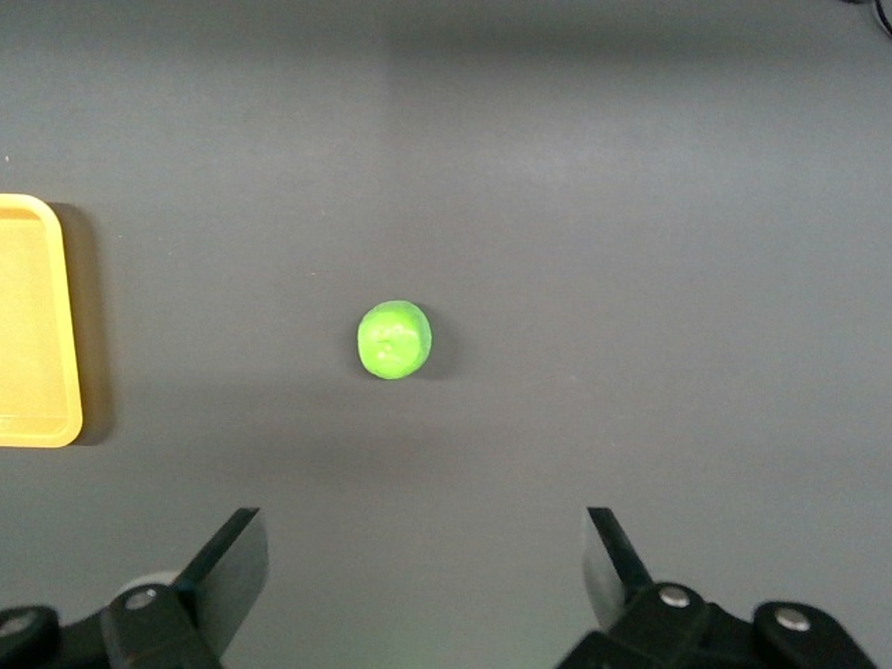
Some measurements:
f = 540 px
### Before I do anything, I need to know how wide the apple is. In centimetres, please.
7.3

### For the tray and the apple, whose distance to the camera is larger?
tray

